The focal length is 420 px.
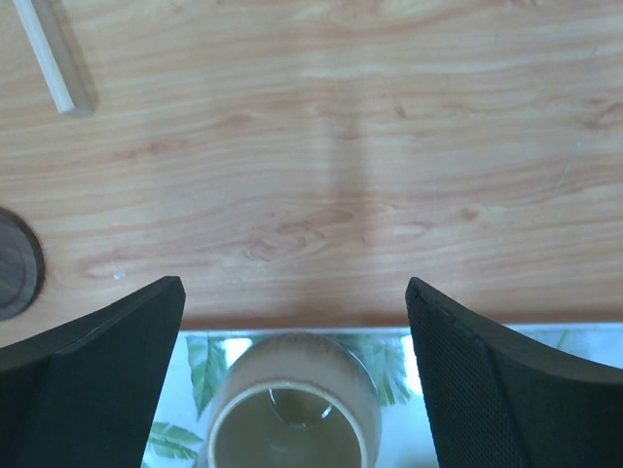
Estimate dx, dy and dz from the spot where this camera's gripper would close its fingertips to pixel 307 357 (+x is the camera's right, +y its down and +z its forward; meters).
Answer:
(0.005, 0.050, 0.084)

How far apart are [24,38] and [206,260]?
0.21 meters

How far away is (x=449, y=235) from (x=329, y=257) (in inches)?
3.33

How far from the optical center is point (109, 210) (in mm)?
309

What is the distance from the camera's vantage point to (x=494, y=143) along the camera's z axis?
28.1 centimetres

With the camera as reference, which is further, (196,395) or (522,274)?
(196,395)

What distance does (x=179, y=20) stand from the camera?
287 mm

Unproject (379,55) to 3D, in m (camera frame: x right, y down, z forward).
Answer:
(0.045, -0.120, 0.280)

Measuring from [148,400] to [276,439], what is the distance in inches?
7.03

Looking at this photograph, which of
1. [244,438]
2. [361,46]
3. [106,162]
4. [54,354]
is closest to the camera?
[54,354]

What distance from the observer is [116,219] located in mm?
309

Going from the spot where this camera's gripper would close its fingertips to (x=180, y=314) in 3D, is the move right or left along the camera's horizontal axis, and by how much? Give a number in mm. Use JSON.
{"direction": "left", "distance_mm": 39}

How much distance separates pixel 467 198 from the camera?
0.942ft

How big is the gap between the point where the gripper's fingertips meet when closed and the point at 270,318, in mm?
168

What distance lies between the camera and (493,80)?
27.6 cm

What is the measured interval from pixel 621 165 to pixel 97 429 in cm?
32.5

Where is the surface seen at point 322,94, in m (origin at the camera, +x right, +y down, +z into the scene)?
(0.008, -0.096, 0.286)

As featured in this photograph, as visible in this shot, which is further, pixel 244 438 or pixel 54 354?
pixel 244 438

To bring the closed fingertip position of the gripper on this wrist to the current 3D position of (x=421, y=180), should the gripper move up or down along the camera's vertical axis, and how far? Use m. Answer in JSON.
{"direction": "up", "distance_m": 0.055}

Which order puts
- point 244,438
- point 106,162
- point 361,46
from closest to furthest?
point 244,438 → point 361,46 → point 106,162

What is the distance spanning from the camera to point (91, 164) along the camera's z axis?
0.30 meters

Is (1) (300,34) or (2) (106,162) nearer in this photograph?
(1) (300,34)

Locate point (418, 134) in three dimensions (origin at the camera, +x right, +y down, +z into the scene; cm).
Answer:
(7.2, -6.8, 28.4)

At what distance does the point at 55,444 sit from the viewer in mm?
77

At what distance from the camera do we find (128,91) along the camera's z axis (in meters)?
0.30

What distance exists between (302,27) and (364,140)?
8.7 cm

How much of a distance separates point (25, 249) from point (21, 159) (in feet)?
0.22
